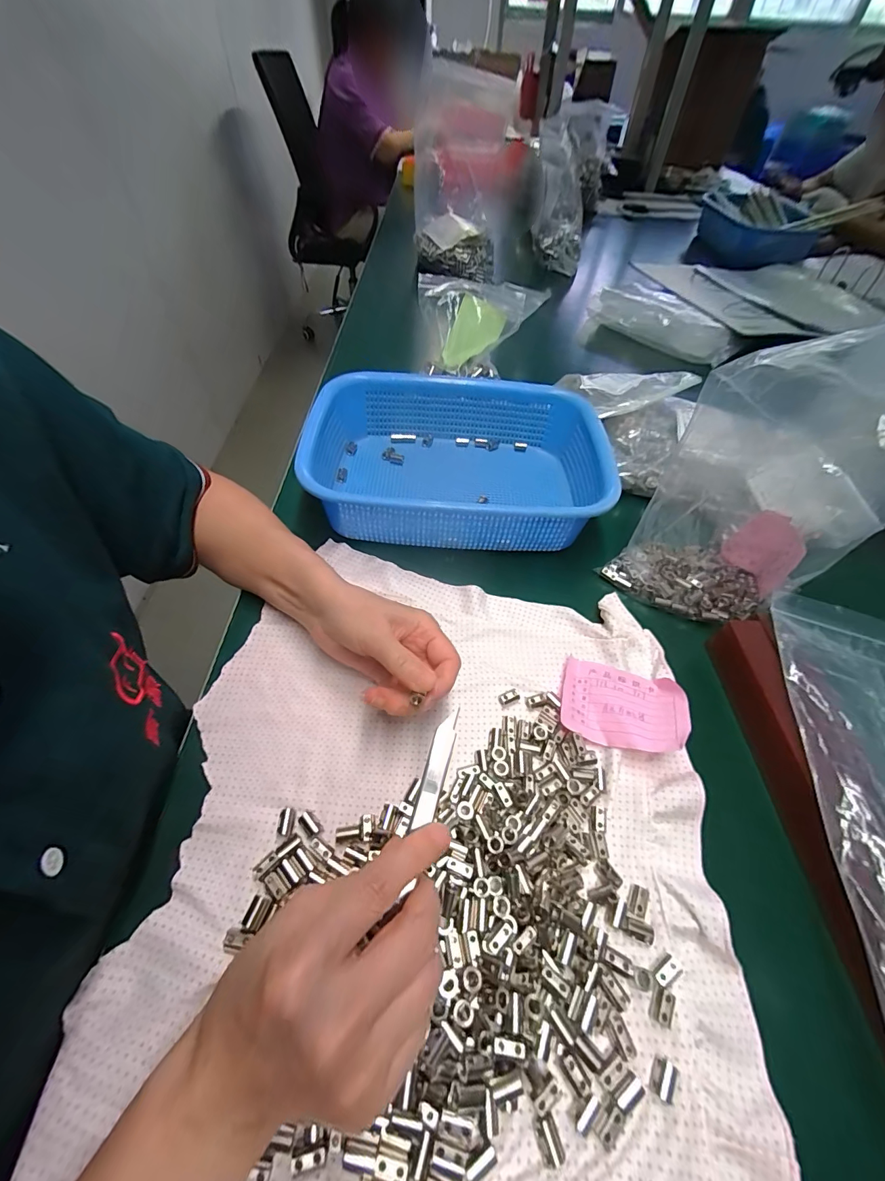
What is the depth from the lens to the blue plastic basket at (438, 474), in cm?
43.0
